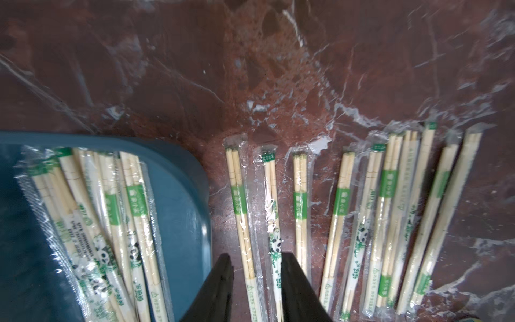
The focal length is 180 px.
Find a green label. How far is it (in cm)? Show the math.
Pixel: (389, 179)
Edge pixels: (386, 197), (390, 170)
Size in the image = √((390 − 386)² + (197 − 170)²) = 27 px
Actual size ≈ 2.6 cm
Depth = focal length × actual size ÷ size in the image = 180 × 2.6 ÷ 27 = 17.3 cm
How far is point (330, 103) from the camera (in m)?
0.156
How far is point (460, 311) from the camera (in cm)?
23.9
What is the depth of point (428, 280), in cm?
21.1
